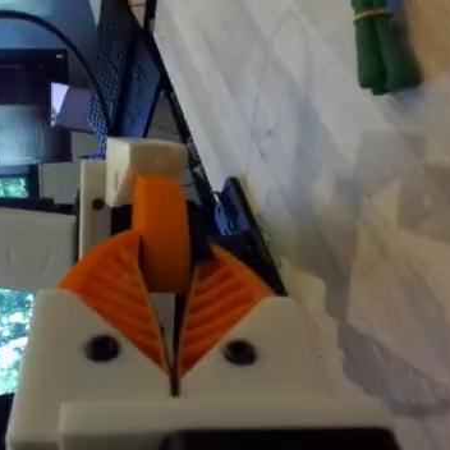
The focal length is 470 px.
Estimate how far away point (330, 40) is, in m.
0.348
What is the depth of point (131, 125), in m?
1.124
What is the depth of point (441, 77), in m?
0.255
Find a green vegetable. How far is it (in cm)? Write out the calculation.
Pixel: (385, 51)
Opposite edges: (356, 48), (407, 44)
Size in pixels = √((407 − 356)² + (48 − 44)²) = 51 px
True size ≈ 2.8 cm
Depth = focal length × true size ÷ size in pixels = 470 × 2.8 ÷ 51 = 25.8 cm
